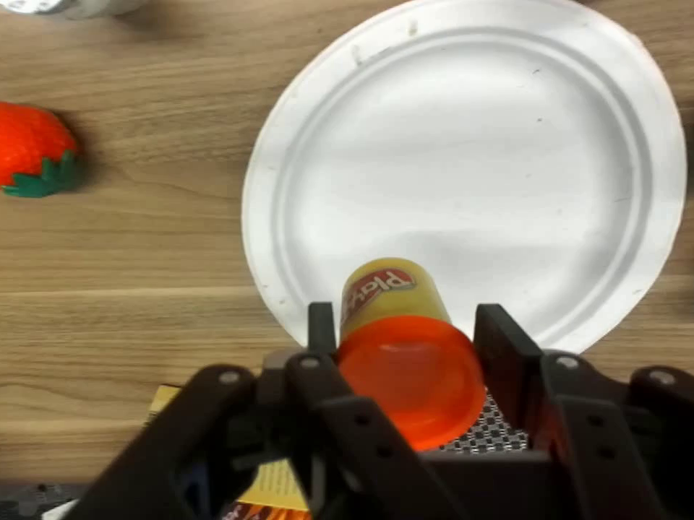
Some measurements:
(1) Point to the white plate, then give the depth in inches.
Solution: (481, 152), 10.8 in
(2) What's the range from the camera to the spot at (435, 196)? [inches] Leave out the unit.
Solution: 11.3
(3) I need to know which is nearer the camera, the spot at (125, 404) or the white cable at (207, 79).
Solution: not in frame
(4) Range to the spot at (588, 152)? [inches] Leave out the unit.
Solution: 10.6
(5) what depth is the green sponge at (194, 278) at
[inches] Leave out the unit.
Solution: green sponge not visible
